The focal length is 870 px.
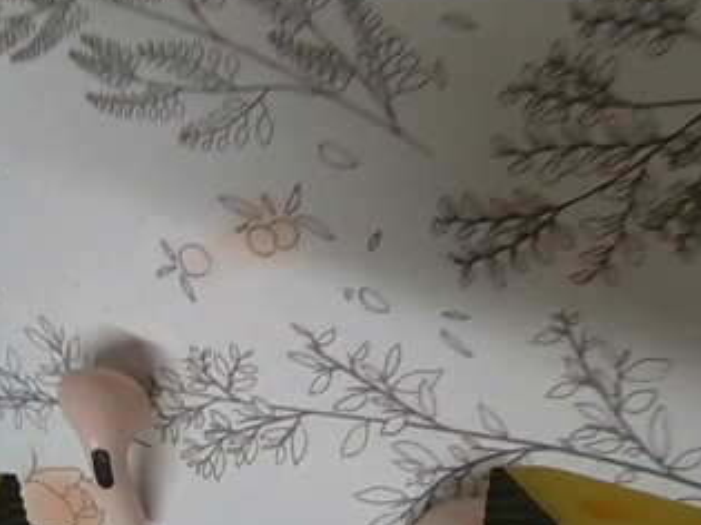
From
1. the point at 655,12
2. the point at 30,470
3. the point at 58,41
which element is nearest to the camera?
the point at 655,12

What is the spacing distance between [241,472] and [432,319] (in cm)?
4.4

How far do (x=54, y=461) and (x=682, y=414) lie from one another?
4.24 inches

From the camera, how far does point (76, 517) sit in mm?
163

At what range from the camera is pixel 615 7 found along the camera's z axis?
122 mm

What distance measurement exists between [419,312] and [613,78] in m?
0.045

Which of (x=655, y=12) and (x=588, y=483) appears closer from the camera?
(x=588, y=483)

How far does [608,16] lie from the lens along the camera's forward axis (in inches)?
4.84

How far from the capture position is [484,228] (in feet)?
0.438

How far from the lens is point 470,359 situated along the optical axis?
0.139 m

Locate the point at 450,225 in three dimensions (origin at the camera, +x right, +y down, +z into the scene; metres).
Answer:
(0.015, -0.006, 0.135)

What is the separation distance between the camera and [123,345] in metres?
0.153

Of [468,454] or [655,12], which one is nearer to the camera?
[655,12]

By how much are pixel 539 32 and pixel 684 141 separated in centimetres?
2.5

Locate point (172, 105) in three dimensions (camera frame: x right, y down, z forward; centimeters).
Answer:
(-2.9, -2.6, 14.0)

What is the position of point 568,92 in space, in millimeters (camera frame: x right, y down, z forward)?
(31, -24, 126)

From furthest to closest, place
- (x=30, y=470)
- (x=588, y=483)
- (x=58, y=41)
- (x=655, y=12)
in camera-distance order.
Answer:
(x=30, y=470) > (x=58, y=41) > (x=655, y=12) > (x=588, y=483)

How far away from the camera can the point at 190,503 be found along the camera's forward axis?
156mm

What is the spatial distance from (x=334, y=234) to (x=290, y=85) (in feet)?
0.081

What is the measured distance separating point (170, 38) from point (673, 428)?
0.317 ft

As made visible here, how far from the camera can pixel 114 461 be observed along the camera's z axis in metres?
0.143

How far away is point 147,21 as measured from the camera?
0.138 metres

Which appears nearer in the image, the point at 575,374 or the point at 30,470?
the point at 575,374
